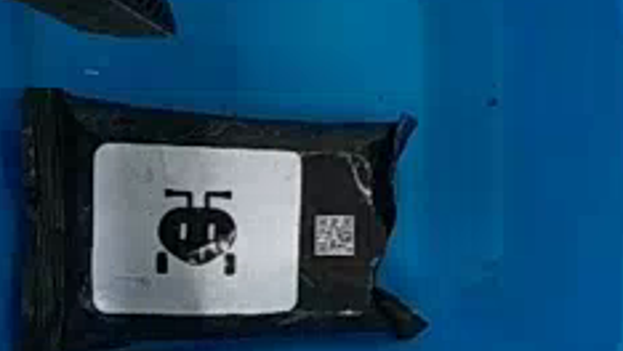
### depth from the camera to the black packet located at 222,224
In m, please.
About 0.195 m

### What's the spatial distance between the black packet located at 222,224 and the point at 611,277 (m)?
About 0.135 m

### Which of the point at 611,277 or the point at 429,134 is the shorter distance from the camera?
The point at 611,277

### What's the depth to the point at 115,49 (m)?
About 0.218 m

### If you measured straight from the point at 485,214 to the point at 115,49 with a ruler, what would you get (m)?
About 0.159 m

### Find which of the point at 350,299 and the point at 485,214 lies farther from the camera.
The point at 485,214

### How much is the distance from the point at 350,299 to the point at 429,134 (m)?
About 0.081 m

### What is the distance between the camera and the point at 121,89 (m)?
About 0.219 m

